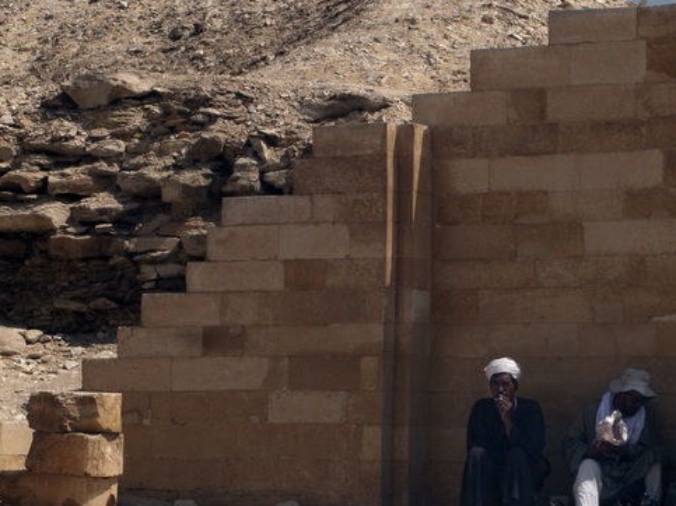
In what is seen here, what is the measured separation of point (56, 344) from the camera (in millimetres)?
19998

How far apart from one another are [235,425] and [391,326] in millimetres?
1552

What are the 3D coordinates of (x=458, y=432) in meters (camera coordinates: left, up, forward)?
(-0.98, -1.47, 14.56)

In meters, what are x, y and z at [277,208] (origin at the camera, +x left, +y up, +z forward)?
(0.50, 0.37, 14.91)

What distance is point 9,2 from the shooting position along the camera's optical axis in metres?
32.5

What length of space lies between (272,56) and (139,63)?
2.57 metres

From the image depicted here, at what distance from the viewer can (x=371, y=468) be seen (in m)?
14.3

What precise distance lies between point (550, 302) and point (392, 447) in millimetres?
1732

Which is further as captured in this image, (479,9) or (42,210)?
(479,9)

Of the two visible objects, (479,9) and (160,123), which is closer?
(160,123)

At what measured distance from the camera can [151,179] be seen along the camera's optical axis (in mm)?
19936

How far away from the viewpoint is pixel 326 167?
48.6 ft

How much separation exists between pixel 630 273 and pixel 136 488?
450cm

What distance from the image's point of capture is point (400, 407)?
1444 cm

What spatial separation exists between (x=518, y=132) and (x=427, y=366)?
6.78ft

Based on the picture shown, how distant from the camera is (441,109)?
14.8 metres

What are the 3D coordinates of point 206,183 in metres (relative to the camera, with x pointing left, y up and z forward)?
(1.44, 0.76, 19.64)

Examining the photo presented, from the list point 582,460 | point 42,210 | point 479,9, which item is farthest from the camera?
point 479,9

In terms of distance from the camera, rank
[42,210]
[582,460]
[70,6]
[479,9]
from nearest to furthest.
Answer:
1. [582,460]
2. [42,210]
3. [479,9]
4. [70,6]

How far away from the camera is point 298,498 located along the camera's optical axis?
572 inches

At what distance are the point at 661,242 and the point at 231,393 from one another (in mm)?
3736

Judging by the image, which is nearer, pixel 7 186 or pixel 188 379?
pixel 188 379

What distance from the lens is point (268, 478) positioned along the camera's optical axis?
1465cm
